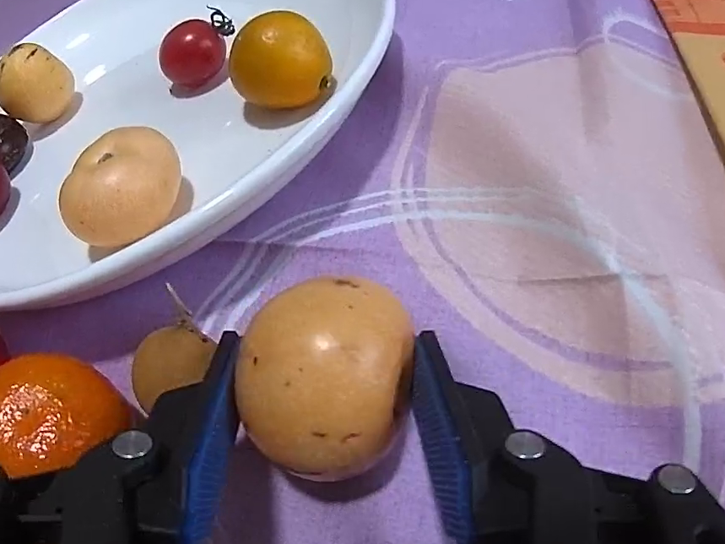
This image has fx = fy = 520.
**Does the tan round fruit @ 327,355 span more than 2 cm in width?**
Yes

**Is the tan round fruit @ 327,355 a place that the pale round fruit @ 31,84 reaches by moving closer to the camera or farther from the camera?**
Closer

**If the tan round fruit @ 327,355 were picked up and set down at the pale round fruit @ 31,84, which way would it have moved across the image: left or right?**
Left

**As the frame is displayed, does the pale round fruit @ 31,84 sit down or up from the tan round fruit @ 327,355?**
Up

